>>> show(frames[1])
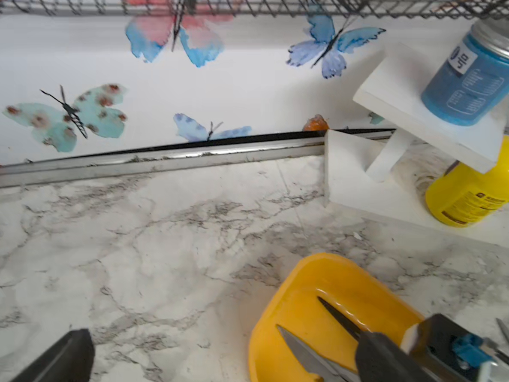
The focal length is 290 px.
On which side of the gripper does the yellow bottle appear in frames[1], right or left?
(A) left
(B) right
B
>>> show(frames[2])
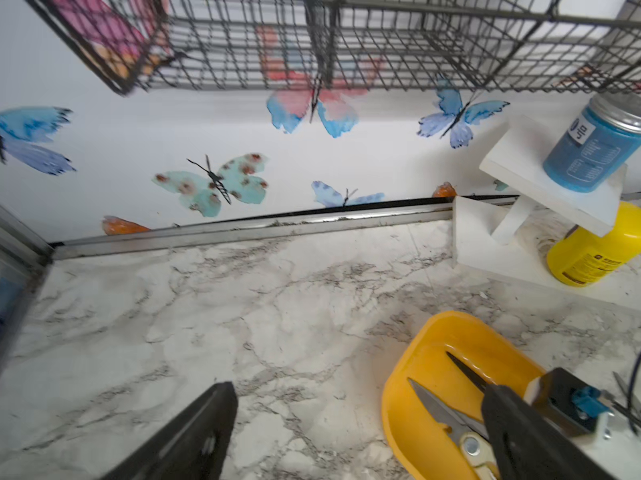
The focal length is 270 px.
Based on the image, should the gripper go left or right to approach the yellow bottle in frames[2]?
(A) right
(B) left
A
